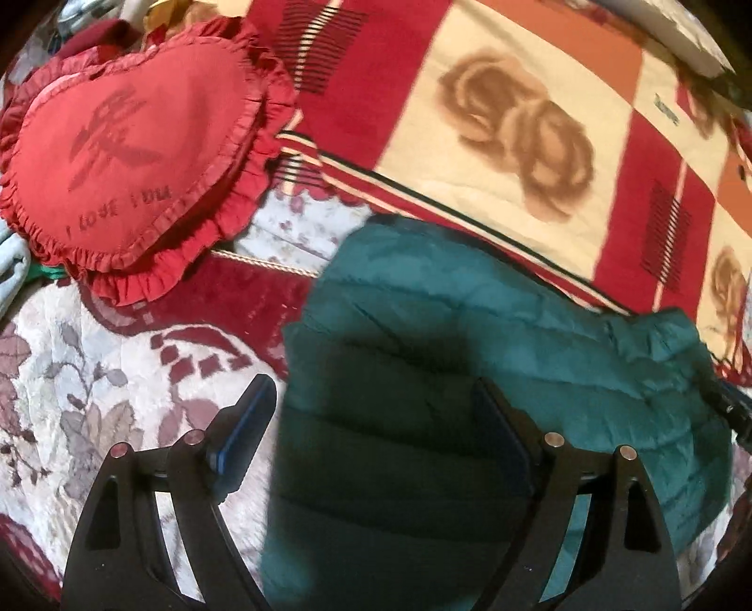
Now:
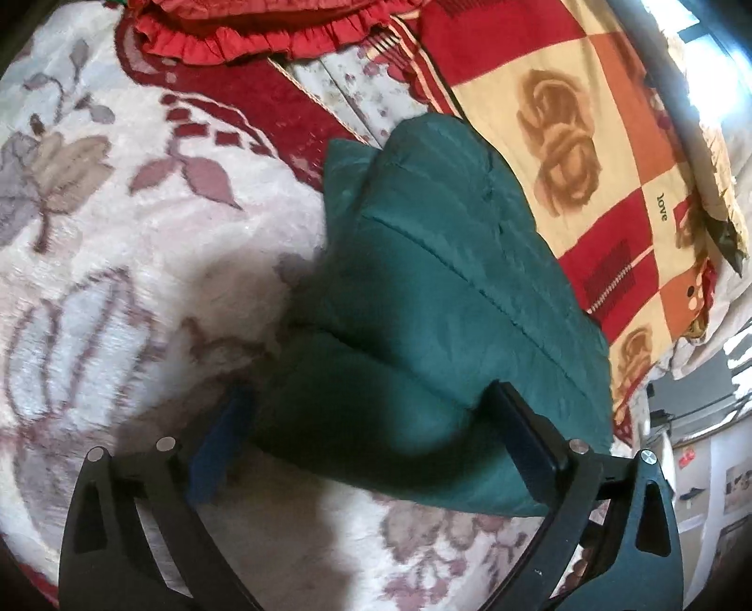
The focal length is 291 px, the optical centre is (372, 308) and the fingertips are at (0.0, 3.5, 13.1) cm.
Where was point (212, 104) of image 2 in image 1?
[188, 329]
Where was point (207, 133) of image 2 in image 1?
[193, 368]
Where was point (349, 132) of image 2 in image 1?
[316, 278]
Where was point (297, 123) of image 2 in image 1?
[264, 303]
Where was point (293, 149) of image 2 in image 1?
[268, 341]
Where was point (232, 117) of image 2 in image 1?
[207, 335]
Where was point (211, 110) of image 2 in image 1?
[190, 336]
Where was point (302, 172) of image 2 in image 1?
[280, 364]
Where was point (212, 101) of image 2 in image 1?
[187, 326]
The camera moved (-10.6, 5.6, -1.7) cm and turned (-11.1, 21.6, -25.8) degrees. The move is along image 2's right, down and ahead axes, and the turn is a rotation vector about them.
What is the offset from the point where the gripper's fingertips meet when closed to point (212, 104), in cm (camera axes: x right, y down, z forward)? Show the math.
Match in image 1: (188, 329)
Lens distortion: significant, but it mostly cancels in the depth
Corrected for the turn = (188, 329) rotated by (11.1, -21.6, 25.8) degrees = (-6, 115)
Shift in x = -6 - 212 = -218 px
Pixels from centre = -6 - 372 = -378 px
Depth = (focal length × move right - pixels from centre × move ahead) / shift = (291 × (-10.6) - (-378) × (-1.7)) / (-218) = (-3084.6 - 642.6) / (-218) = -3727.2 / (-218) = 17.1 cm
Right of the camera ≈ -13.5 cm
Down from the camera ≈ -17.1 cm
Offset = (right, down, depth) - fingertips = (-13.5, -17.1, 17.1) - (0.0, 3.5, 13.1) = (-13.5, -20.6, 4.0) cm
Would the fingertips close on that exact spot? no
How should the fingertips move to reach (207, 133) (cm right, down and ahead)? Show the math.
Match in image 1: (193, 368)
Lens distortion: significant, but it mostly cancels in the depth
Corrected for the turn = (193, 368) rotated by (11.1, -21.6, 25.8) degrees = (-15, 173)
Shift in x = -15 - 207 = -222 px
Pixels from centre = -15 - 372 = -387 px
Depth = (focal length × move right - pixels from centre × move ahead) / shift = (291 × (-10.6) - (-387) × (-1.7)) / (-222) = (-3084.6 - 657.9) / (-222) = -3742.5 / (-222) = 16.9 cm
Right of the camera ≈ -12.8 cm
Down from the camera ≈ -13.6 cm
Offset = (right, down, depth) - fingertips = (-12.8, -13.6, 16.9) - (0.0, 3.5, 13.1) = (-12.8, -17.1, 3.8) cm
Would the fingertips close on that exact spot? no
